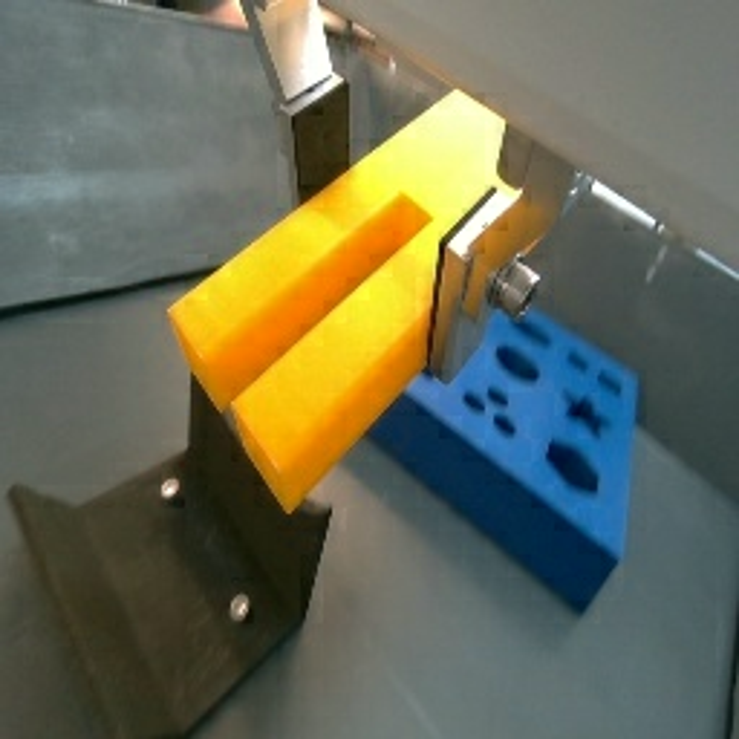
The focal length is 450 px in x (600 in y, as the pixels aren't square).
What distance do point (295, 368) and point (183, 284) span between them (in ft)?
1.222

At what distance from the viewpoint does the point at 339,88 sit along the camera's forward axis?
0.437 ft

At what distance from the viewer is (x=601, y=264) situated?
1.689ft

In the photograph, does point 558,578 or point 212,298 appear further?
point 558,578

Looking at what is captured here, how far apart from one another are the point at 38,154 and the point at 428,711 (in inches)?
16.98

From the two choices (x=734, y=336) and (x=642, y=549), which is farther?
(x=734, y=336)

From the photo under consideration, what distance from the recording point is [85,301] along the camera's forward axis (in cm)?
38.4

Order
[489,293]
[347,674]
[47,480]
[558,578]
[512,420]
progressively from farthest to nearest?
[512,420] → [558,578] → [47,480] → [347,674] → [489,293]

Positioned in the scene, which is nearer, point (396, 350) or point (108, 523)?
point (396, 350)

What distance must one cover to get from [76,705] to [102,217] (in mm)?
305

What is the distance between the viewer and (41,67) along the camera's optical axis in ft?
1.258

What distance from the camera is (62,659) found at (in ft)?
0.708

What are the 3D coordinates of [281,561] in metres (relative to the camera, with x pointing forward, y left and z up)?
(0.249, 0.044, -0.080)

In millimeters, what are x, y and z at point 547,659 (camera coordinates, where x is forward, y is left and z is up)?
(288, -120, -140)

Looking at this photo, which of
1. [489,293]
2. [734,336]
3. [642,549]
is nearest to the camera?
[489,293]

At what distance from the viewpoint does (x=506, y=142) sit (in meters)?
0.098

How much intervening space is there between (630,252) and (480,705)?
41.3cm

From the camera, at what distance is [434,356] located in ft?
0.393

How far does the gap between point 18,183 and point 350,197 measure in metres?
0.360

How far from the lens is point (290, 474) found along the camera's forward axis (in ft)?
0.332

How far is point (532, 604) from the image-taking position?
0.312 meters

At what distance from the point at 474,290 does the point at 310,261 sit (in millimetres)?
47

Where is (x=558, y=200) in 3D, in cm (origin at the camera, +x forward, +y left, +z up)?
(8.9, -3.9, 2.5)
